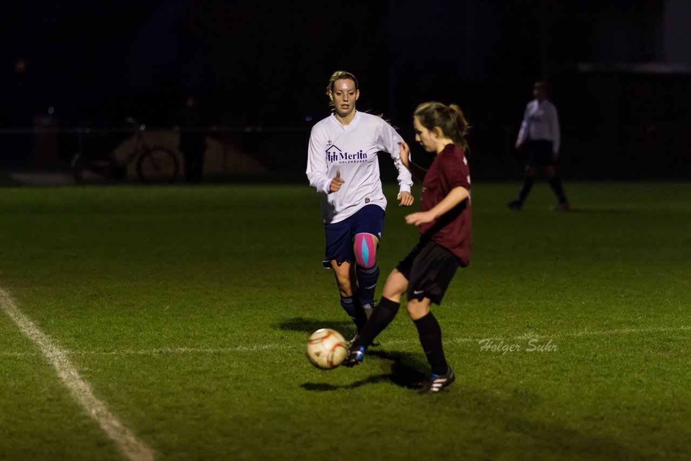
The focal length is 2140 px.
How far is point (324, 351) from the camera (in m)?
12.633
